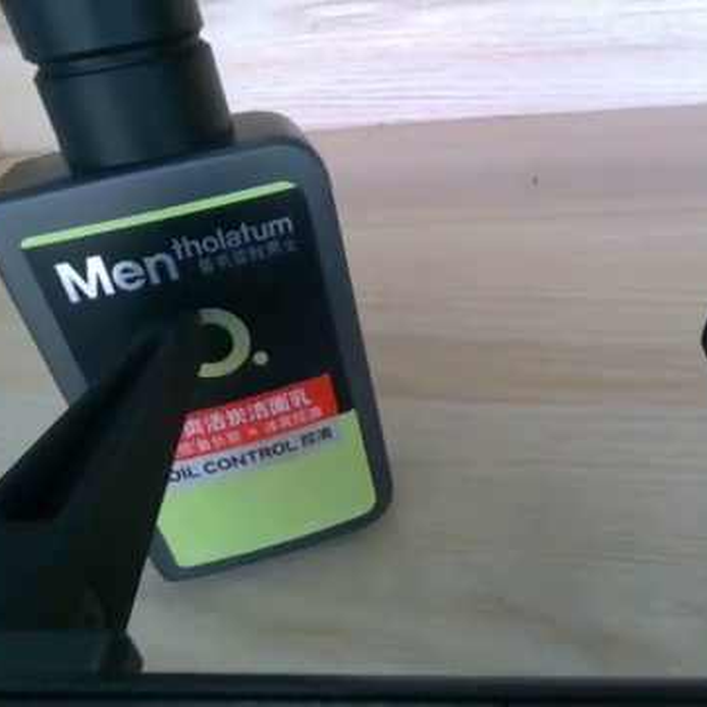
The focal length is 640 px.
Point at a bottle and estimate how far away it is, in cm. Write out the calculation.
Position in the image: (171, 217)
Edges: (33, 337), (330, 189)
Apparent span = √((330 − 33)² + (337 − 189)²) = 332 px
Physical span ≈ 6.5 cm
Distance from the camera = focal length × physical span ÷ apparent span = 640 × 6.5 ÷ 332 = 12.5 cm
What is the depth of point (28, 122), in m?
0.53
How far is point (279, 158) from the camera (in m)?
0.12
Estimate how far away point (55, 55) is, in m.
0.11
